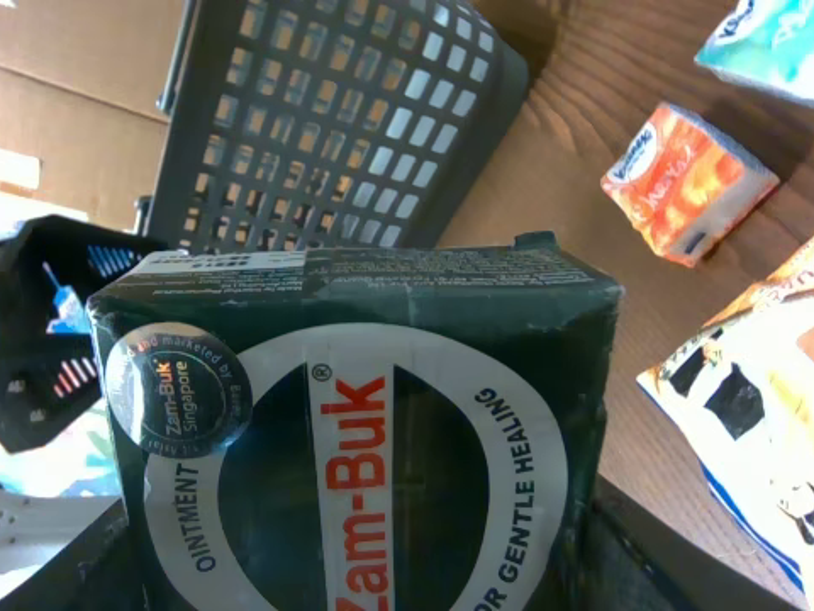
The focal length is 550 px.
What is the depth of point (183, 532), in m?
0.068
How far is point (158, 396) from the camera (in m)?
0.062
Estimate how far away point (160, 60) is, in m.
0.718
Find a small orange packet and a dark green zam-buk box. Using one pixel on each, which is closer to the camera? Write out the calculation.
Small orange packet: at (685, 184), depth ~ 25.7 cm
Dark green zam-buk box: at (353, 391), depth ~ 6.2 cm
Comparison: 6.2 < 25.7
Closer: dark green zam-buk box
